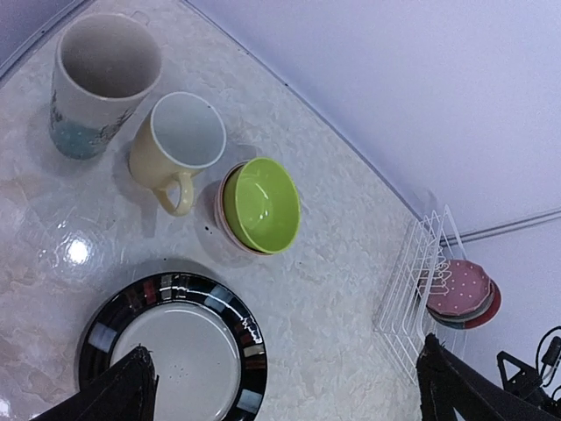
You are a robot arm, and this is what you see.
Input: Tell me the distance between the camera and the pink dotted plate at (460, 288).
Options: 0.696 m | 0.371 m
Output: 0.696 m
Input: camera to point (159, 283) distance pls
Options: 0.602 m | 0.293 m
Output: 0.293 m
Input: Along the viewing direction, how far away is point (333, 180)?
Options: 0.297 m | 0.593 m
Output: 0.593 m
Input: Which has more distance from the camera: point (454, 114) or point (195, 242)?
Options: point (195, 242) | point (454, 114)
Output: point (454, 114)
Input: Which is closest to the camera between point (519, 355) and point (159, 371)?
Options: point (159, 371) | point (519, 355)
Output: point (159, 371)
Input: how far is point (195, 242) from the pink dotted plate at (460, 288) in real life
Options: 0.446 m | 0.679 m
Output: 0.679 m
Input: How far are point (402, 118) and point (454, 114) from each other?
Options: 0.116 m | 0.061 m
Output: 0.116 m
